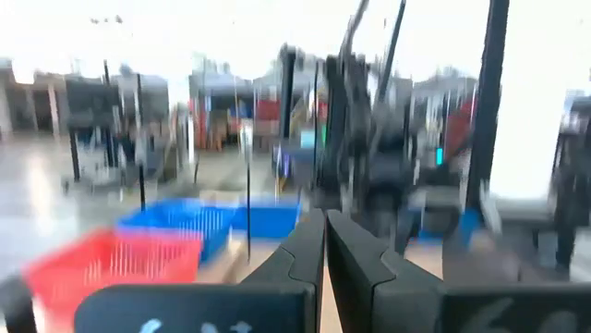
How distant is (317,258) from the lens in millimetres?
68

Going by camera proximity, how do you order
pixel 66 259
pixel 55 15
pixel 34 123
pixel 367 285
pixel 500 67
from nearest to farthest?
pixel 367 285 → pixel 66 259 → pixel 500 67 → pixel 55 15 → pixel 34 123

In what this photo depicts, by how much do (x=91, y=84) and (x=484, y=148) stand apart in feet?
11.788

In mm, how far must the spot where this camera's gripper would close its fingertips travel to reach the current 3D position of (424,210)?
325

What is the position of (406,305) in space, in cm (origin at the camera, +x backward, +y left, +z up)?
(-4.5, -1.7, -2.1)

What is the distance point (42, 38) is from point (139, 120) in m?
1.181

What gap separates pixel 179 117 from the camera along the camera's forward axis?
3.283 metres

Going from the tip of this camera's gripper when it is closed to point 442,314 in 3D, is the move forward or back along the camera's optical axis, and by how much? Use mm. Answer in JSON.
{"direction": "back", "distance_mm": 73}

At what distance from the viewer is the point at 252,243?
0.584 m

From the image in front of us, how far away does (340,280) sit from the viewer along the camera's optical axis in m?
0.083

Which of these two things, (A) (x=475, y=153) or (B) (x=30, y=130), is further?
(B) (x=30, y=130)

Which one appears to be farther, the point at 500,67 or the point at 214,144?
the point at 214,144

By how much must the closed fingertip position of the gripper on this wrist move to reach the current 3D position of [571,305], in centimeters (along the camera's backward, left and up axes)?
(7.5, -2.2, 0.3)

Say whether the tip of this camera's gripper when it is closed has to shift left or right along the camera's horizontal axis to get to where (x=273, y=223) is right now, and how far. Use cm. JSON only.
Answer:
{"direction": "left", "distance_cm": 6.4}

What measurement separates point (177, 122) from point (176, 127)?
5.2 centimetres

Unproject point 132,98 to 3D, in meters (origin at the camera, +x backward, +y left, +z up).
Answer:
(-3.167, 1.766, 0.757)

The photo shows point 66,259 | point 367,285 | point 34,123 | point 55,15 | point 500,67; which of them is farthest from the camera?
point 34,123

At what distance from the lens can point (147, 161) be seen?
10.786ft

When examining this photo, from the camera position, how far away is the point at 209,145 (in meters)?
3.396

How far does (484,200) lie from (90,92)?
3.642 m

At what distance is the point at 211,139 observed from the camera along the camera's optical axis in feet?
11.143

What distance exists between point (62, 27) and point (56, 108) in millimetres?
1278

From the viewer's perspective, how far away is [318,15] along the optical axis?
1.734m

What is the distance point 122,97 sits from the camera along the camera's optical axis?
3167 millimetres

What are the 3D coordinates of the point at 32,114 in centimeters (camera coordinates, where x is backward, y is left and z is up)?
(-377.1, 338.3, 70.5)

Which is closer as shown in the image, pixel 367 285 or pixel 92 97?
pixel 367 285

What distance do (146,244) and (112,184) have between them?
3.477m
